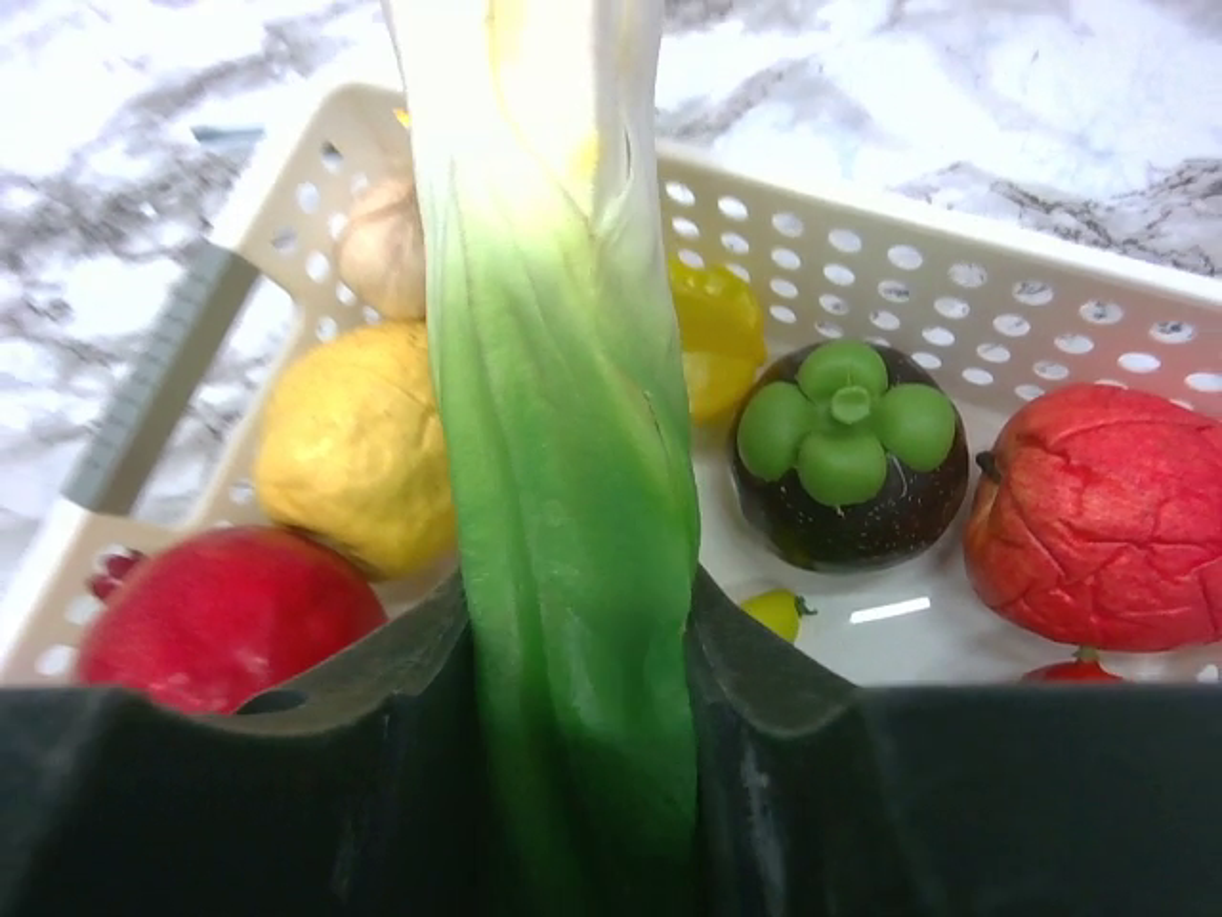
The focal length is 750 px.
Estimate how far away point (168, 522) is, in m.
0.286
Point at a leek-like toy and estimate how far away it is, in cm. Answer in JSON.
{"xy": [554, 335], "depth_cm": 9.8}
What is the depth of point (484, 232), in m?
0.098
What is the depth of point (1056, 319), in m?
0.177
